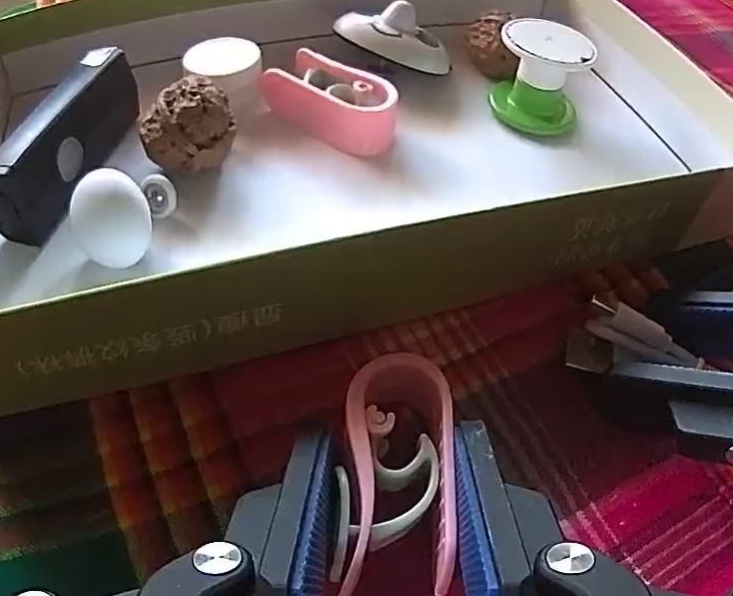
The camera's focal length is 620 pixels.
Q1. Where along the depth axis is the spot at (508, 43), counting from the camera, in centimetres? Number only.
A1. 18.6

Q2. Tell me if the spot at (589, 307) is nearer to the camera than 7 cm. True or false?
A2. false

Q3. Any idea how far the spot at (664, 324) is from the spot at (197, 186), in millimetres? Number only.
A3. 136

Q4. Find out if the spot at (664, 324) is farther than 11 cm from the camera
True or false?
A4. true

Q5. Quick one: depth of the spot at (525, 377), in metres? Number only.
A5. 0.145

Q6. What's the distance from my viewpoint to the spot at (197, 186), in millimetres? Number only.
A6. 177

